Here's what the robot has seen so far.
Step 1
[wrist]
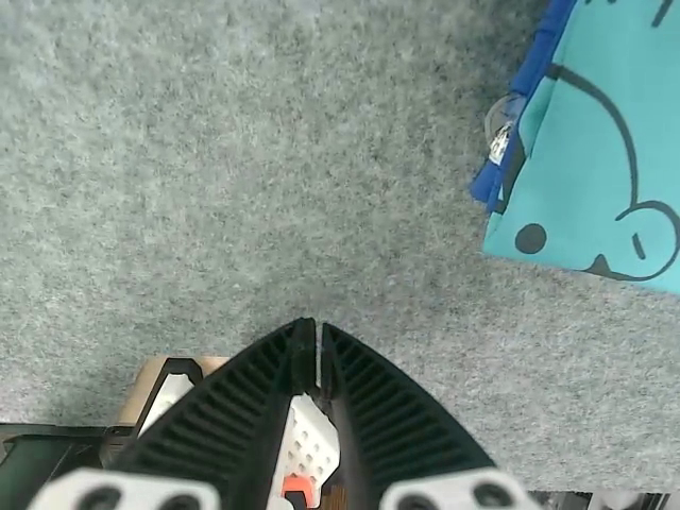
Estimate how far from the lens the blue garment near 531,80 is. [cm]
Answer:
16
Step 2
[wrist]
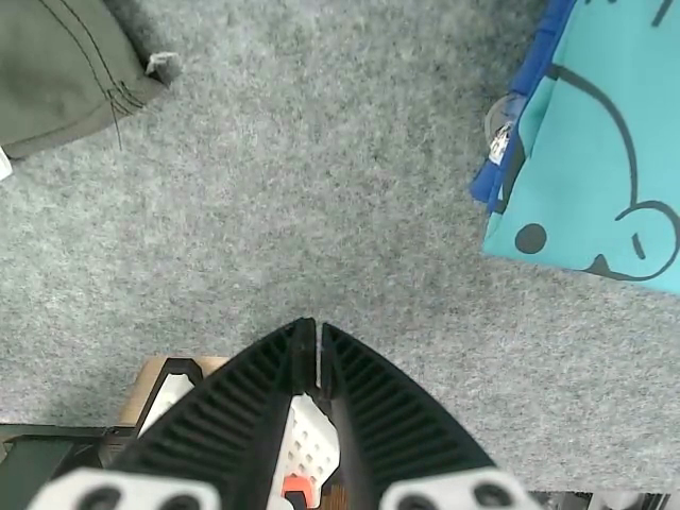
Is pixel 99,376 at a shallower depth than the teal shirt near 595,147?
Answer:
no
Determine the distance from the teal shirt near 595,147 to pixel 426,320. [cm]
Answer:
11
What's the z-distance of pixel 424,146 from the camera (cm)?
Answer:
18
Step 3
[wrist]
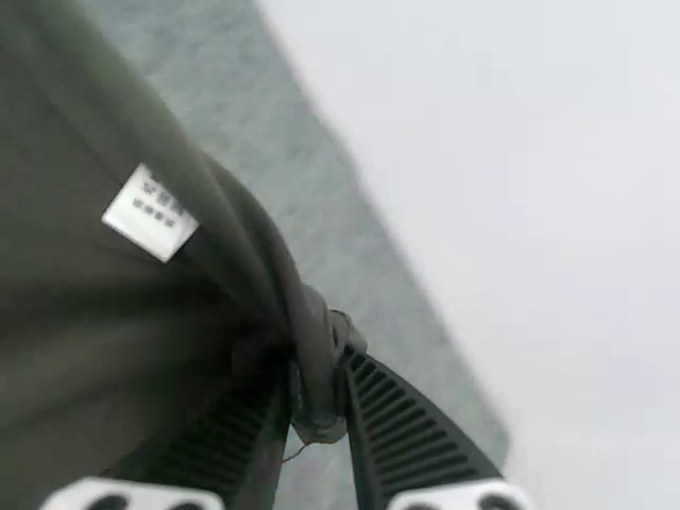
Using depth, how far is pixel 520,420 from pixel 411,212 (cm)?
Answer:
33
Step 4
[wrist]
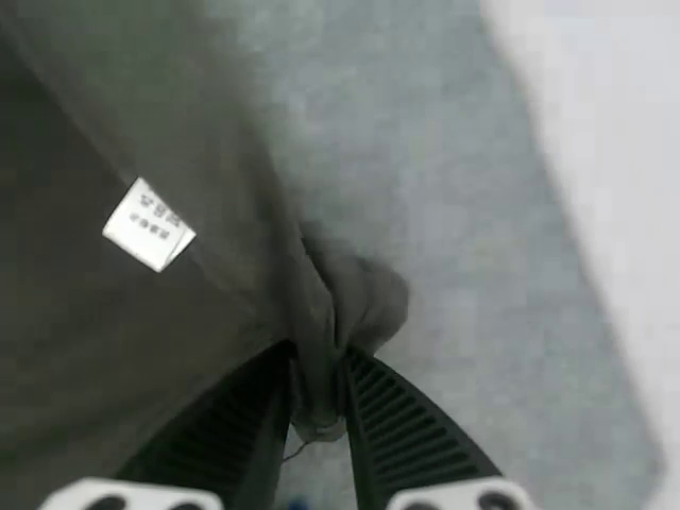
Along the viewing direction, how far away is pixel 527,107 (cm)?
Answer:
34
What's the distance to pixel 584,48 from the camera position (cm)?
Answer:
34
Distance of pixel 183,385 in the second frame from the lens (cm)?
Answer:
24
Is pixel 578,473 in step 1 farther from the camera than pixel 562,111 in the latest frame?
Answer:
no
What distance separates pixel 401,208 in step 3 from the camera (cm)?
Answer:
51
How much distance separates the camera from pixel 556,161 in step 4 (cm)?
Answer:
36
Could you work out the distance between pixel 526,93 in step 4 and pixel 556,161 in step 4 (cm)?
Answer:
6
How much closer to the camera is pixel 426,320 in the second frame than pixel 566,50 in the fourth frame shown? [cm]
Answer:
11
